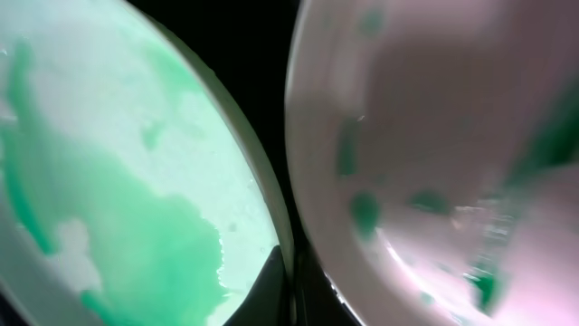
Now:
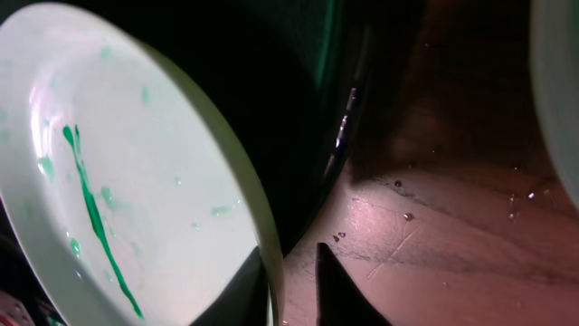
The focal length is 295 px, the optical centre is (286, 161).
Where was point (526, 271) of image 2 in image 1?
out of view
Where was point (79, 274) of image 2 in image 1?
out of view
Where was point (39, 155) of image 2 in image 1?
out of view
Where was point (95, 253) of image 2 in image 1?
out of view
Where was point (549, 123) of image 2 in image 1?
out of view
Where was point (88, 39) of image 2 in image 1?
out of view
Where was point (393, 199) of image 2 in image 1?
out of view
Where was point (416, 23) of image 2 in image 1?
out of view
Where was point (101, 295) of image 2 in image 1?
out of view
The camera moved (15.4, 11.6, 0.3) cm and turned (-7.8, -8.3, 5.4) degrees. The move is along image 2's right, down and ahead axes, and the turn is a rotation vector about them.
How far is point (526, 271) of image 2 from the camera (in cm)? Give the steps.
In image 1: out of view, so can't triangulate
Depth ≈ 9.4 cm
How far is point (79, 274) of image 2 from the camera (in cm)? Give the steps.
In image 1: out of view, so can't triangulate
Depth ≈ 18.8 cm
